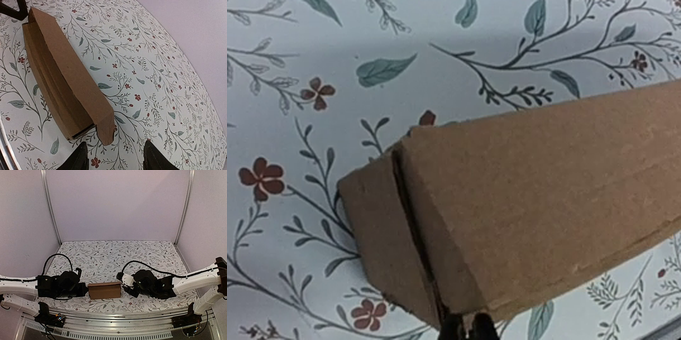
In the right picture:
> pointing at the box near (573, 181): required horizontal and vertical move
Right by 2.7 cm / up by 2.6 cm.
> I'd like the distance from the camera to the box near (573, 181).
About 10.7 cm.
